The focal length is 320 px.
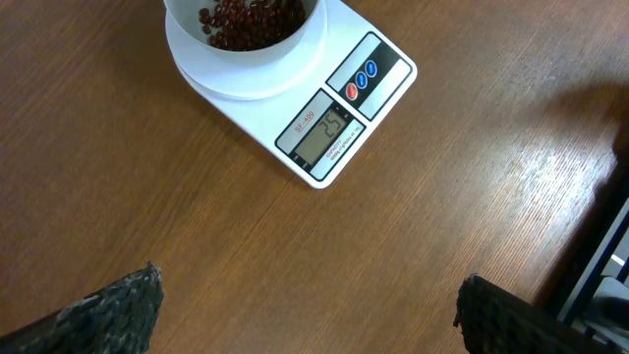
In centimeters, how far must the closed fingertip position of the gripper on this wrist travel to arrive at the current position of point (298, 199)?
20.7

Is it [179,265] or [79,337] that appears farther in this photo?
[179,265]

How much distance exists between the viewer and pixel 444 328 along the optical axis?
290 millimetres

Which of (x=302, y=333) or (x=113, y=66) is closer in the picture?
(x=302, y=333)

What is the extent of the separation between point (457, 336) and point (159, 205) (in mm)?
301

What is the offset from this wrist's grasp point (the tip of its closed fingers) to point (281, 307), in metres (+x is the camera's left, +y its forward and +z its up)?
(0.029, 0.194, -0.084)

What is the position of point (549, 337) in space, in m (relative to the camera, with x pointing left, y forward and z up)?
(-0.047, 0.063, -0.032)

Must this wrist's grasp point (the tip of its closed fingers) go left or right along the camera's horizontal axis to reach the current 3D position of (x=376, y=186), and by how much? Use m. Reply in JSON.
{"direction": "right", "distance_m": 0.060}

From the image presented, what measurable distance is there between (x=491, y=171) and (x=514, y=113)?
0.065 metres

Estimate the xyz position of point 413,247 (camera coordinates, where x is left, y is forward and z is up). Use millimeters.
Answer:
(-92, 298, -65)

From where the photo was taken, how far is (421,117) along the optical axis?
1.027 feet

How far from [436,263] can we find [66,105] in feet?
1.271

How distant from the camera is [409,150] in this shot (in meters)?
0.309

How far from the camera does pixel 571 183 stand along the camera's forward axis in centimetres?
30.8

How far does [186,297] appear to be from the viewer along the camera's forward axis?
0.289 meters

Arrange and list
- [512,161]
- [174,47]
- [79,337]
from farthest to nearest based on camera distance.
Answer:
[512,161]
[174,47]
[79,337]

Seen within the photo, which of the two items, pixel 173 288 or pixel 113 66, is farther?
pixel 113 66

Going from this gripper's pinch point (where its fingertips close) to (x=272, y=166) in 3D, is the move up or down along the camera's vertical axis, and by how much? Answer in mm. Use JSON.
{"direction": "up", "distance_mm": 44}

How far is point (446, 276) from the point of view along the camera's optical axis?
11.62 inches

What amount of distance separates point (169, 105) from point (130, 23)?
0.098 meters

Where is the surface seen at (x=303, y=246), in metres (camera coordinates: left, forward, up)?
(0.011, 0.296, -0.063)

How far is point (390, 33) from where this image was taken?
0.323 m

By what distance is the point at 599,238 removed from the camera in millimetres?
288

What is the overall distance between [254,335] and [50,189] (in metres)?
0.236

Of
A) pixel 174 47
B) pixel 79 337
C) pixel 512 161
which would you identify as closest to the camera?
pixel 79 337

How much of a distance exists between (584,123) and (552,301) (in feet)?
0.582

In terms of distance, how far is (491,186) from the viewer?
30.6 centimetres
